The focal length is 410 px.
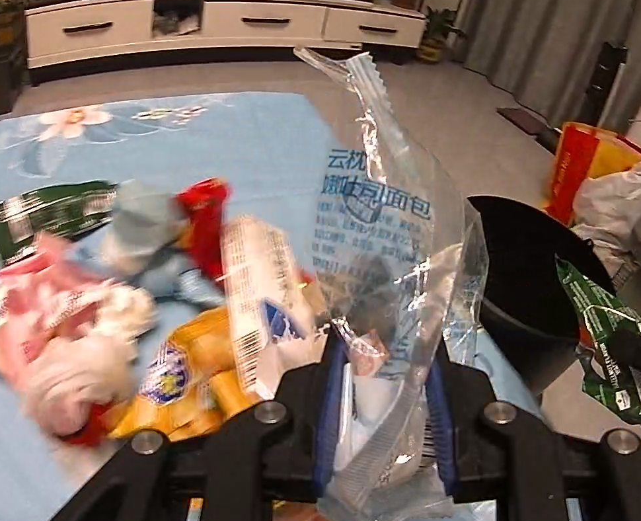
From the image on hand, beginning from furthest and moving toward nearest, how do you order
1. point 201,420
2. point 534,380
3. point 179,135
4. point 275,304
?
point 179,135, point 534,380, point 275,304, point 201,420

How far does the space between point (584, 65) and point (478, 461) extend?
2335 millimetres

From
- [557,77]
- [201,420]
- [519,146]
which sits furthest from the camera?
[557,77]

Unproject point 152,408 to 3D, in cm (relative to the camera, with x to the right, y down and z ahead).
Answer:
(-9.0, 7.8, 19.1)

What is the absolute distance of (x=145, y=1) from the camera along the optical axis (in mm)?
1350

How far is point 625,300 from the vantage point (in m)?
0.701

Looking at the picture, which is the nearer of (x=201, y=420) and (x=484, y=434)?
(x=484, y=434)

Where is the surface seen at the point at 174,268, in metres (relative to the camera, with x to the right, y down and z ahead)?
(-0.107, 0.007, 0.284)

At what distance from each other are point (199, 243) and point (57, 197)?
0.151m

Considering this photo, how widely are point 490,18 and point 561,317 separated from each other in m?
2.459

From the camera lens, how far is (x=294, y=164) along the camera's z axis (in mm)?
451

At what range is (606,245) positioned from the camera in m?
0.907

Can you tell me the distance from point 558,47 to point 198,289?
7.731 feet

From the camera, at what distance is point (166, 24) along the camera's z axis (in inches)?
59.56

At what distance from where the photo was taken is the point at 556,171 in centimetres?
117.6

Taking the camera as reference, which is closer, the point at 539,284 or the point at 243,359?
the point at 243,359

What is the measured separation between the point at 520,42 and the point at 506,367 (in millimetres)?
2439

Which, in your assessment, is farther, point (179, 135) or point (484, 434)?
point (179, 135)

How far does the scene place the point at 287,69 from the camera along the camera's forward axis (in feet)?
5.880

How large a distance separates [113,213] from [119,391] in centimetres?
11.8

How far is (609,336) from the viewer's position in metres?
0.183

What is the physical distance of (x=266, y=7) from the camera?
1.592 m

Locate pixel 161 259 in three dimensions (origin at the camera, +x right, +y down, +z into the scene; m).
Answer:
(-0.116, 0.000, 0.281)
